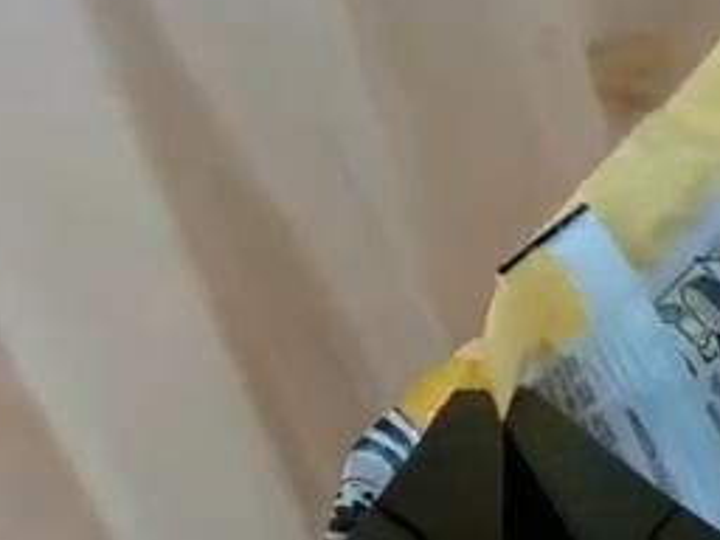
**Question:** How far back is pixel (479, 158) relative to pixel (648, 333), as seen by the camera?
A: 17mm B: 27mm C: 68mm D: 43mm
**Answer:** C

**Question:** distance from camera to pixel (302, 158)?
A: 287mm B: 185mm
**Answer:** B

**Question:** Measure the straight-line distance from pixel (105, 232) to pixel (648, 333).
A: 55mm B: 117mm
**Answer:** B

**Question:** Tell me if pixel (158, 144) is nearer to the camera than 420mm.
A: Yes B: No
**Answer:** A

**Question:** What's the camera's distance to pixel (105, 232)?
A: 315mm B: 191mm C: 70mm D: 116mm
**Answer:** B

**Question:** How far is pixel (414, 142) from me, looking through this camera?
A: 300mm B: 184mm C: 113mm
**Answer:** B

